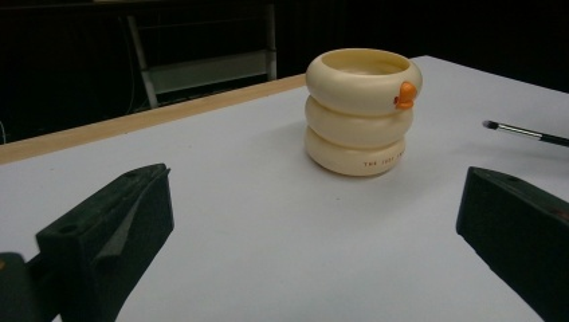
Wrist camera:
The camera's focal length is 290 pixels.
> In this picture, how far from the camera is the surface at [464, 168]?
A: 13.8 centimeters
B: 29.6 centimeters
B
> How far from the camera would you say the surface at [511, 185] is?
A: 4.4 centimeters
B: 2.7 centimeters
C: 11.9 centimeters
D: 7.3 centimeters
D
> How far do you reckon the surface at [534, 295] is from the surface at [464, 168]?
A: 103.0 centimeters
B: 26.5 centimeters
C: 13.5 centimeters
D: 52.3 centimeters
B
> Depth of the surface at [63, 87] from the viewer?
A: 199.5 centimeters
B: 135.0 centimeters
B
